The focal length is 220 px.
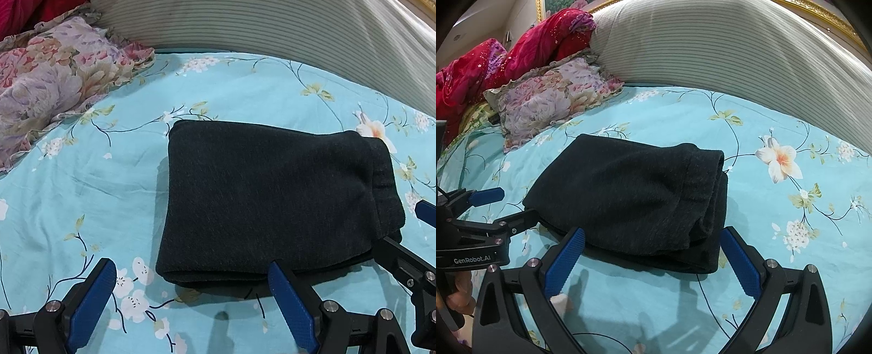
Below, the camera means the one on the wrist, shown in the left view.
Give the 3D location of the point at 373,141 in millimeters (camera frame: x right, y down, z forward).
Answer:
(175, -45, 198)

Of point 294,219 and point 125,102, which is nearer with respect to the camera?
point 294,219

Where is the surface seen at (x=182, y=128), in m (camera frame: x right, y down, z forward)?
(-0.036, -0.051, 0.220)

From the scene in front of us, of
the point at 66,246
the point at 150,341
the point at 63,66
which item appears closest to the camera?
the point at 150,341

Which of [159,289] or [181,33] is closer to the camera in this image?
[159,289]

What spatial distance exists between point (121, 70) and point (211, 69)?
0.19m

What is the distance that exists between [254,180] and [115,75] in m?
0.39

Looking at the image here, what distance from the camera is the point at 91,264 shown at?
0.573 feet

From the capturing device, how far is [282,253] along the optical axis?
15.4 centimetres

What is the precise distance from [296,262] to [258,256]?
0.03m

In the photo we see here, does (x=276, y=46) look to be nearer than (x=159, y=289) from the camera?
No

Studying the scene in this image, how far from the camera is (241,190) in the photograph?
17.7 cm

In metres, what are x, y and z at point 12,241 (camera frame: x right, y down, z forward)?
(-0.249, 0.071, 0.167)

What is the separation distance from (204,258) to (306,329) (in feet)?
0.30

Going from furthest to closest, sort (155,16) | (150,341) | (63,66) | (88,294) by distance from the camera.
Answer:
1. (155,16)
2. (63,66)
3. (150,341)
4. (88,294)

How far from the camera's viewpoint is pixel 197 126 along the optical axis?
0.22 m

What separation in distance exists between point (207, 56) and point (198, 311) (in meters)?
0.47

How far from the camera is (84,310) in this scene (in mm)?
62

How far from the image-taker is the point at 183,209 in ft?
0.54

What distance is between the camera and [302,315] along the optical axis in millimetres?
69

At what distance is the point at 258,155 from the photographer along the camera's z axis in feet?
0.65

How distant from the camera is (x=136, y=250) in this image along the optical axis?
19.2 cm

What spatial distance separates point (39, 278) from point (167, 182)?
0.605 ft
